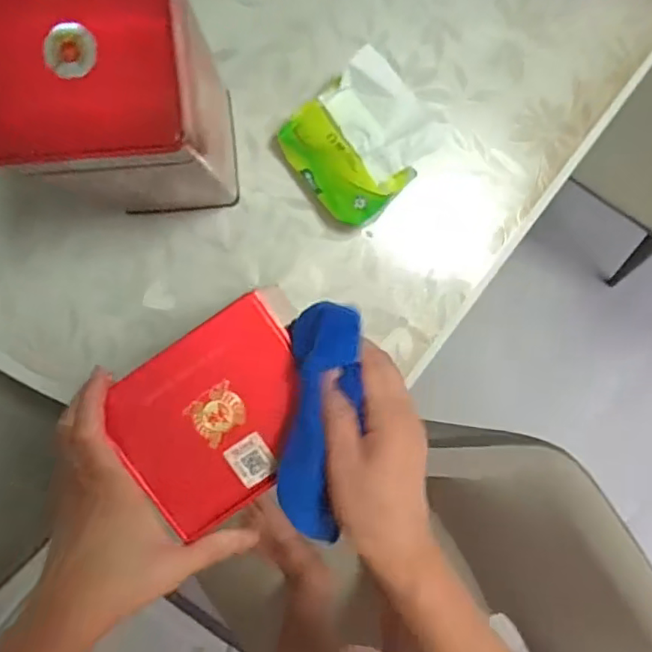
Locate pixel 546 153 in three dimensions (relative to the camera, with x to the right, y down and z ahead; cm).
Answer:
(24.1, -18.9, 63.0)

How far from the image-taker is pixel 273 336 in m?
0.35

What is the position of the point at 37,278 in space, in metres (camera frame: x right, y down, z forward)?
(-0.306, -0.051, 0.613)

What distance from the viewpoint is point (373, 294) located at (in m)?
0.64

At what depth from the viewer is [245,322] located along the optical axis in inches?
13.84

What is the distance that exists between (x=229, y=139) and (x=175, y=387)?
0.35 metres

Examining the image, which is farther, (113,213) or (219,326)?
(113,213)

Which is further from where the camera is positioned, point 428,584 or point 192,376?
point 192,376

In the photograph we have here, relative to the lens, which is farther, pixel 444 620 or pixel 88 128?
pixel 88 128

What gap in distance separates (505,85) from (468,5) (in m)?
0.09

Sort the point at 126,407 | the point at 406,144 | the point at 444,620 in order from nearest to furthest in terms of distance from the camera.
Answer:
the point at 444,620
the point at 126,407
the point at 406,144

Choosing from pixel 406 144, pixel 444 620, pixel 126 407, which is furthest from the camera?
pixel 406 144

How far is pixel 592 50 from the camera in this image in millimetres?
626

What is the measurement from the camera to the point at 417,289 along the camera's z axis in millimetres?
642

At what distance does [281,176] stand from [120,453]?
375 millimetres

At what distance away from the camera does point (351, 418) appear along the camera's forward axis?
327 millimetres

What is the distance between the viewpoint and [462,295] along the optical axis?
637 millimetres

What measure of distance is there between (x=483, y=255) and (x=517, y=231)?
44 millimetres

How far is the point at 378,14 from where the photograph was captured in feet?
1.98

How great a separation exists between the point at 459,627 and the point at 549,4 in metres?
0.62

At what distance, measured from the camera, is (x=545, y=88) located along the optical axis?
62.8 cm

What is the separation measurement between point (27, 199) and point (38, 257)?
0.196ft

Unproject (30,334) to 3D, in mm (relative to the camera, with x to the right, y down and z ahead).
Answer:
(-318, 9, 620)
